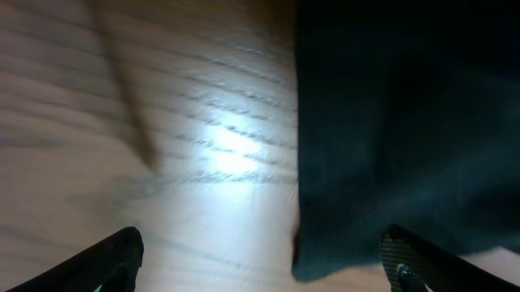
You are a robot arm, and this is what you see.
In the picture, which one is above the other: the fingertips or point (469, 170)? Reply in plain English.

In the picture, point (469, 170) is above the fingertips.

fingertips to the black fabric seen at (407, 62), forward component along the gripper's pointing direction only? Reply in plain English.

Close to 0.022 meters.

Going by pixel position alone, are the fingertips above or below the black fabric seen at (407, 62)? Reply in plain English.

In the photo, the fingertips are below the black fabric seen at (407, 62).

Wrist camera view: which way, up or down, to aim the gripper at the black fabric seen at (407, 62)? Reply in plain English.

Should be up.

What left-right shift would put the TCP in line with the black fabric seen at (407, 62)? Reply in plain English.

For the black fabric seen at (407, 62): 0.050 meters right.

